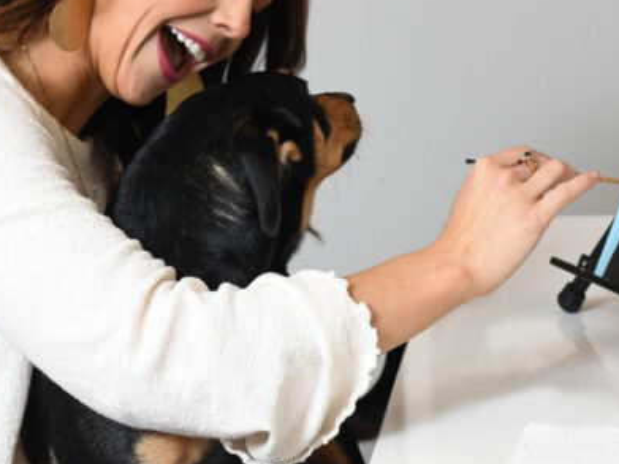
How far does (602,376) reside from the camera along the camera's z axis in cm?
124

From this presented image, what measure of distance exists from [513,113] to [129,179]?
143 cm

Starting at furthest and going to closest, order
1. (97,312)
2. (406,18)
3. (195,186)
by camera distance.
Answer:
1. (406,18)
2. (195,186)
3. (97,312)

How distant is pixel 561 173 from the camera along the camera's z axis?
46.9 inches

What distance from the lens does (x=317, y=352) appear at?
3.32ft

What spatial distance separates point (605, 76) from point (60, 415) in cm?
158

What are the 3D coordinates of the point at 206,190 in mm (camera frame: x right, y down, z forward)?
(-85, -34, 1150)

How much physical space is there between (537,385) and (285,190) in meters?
0.29

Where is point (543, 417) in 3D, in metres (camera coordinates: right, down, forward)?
(0.20, 0.16, 1.14)

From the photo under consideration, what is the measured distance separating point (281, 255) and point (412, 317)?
0.69 ft

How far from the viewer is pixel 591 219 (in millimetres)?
1914

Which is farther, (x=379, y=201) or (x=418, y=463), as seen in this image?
(x=379, y=201)

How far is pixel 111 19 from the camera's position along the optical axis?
4.15ft

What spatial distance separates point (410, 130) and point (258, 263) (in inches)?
54.7

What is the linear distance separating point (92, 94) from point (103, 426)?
15.0 inches

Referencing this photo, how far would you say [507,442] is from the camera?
1.07m

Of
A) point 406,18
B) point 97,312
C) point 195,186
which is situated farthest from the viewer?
point 406,18

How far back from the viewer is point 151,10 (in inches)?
48.9

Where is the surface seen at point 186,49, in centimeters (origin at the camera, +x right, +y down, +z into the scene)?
(-11, -17, 129)

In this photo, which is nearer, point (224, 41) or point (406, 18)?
point (224, 41)

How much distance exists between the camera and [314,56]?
252 cm

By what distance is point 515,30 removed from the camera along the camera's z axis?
8.08ft
